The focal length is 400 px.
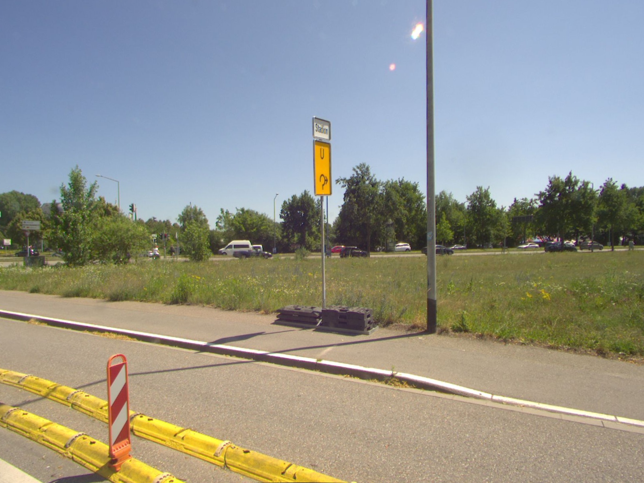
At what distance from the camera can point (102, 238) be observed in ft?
87.6

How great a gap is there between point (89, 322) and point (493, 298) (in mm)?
9198

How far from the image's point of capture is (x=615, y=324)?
6.64 meters

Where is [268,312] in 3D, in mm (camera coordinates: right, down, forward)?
(-1131, 1439, 8180)

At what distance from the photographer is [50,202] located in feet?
75.1

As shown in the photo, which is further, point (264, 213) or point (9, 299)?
point (264, 213)

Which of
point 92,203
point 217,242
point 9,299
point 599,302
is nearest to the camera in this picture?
point 599,302

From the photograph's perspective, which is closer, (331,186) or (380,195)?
(331,186)

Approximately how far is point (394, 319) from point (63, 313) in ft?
23.8

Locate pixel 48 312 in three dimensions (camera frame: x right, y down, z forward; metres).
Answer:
(-6.32, 1.57, 8.72)

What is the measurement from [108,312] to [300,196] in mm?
61803

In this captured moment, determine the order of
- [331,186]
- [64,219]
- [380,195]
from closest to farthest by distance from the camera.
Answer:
[331,186], [64,219], [380,195]

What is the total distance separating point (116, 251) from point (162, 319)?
63.2 ft

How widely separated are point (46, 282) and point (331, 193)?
11.0 m

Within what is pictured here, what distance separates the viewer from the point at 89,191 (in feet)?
80.6

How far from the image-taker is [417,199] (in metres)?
74.9

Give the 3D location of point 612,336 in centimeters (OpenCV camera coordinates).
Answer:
(420, 133, 596)

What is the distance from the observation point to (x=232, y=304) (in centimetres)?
871

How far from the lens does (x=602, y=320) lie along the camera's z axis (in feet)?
22.0

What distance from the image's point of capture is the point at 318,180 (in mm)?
6888

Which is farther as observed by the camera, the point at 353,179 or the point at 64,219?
the point at 353,179

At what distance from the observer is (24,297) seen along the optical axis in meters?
11.2

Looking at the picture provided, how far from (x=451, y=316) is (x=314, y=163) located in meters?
3.36
